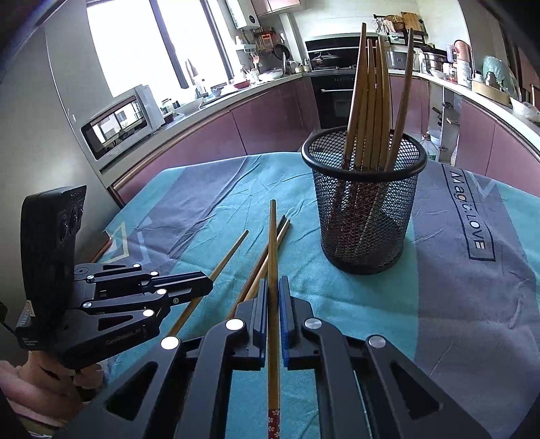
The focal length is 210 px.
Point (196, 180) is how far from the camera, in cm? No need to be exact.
37
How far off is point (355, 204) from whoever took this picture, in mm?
118
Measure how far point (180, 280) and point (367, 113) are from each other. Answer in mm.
209
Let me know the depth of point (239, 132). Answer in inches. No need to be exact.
41
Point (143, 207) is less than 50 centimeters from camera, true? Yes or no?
yes
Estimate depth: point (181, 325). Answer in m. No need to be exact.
0.16
